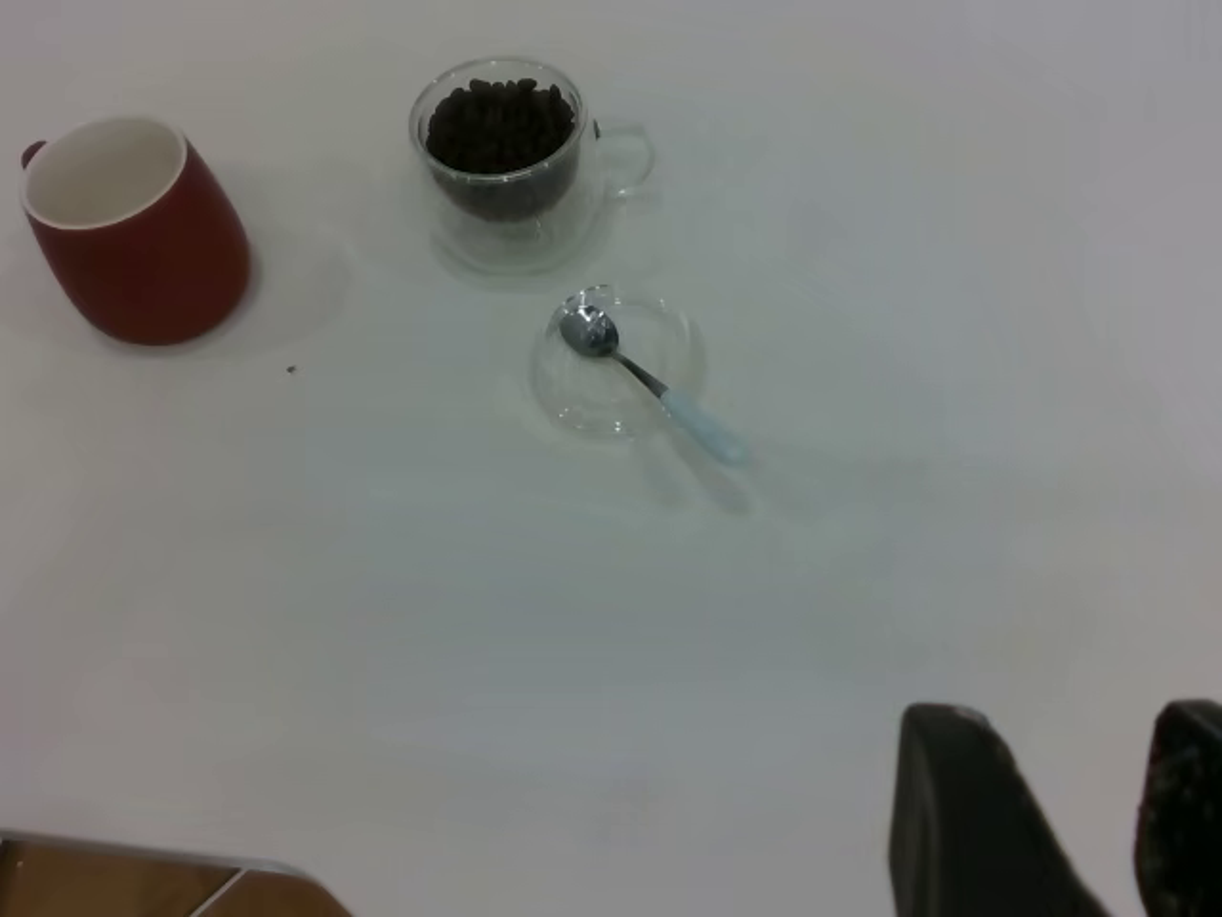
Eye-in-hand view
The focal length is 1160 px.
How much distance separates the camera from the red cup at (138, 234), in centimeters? 54.4
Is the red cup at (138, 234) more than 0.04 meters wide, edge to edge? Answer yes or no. Yes.
